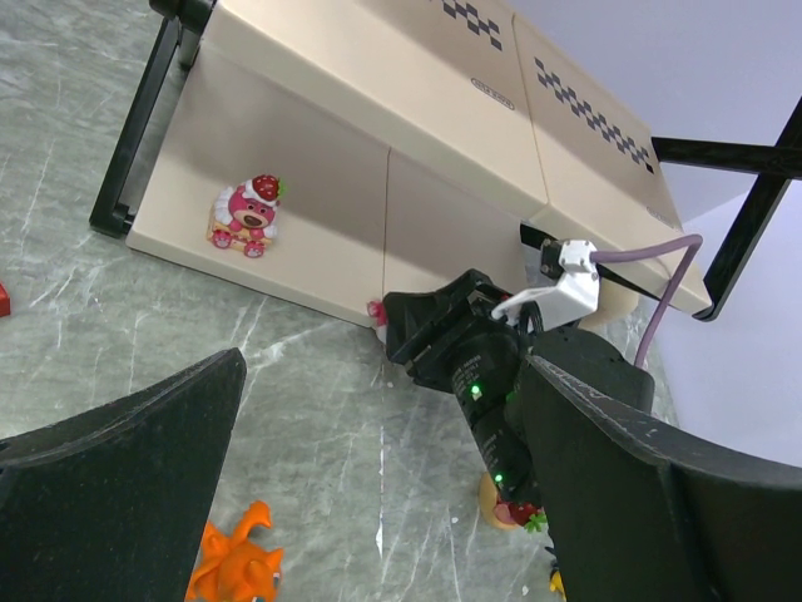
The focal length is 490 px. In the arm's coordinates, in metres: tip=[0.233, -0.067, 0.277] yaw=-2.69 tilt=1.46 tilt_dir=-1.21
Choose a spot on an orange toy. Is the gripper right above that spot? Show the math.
Orange toy: pixel (238, 571)
Where the gripper would land: (160, 491)
Error right in the picture ≈ 0.045 m
Error up in the picture ≈ -0.049 m
Picture right, in the arm's axes = (cos(yaw), sin(yaw)) = (cos(-2.69), sin(-2.69)) = (-0.900, -0.436)
Picture up, in the arm's axes = (-sin(yaw), cos(yaw)) = (0.436, -0.900)
Move = error right × picture right + error up × picture up = 0.045 × (-0.900, -0.436) + (-0.049) × (0.436, -0.900) = (-0.062, 0.024) m
Target = tip + move = (0.233, -0.067) + (-0.062, 0.024) = (0.171, -0.043) m
Length of the move = √((-0.062)² + 0.024²) = 0.066 m
Lined up (within 0.02 m)? 0.066 ≥ 0.02, so no
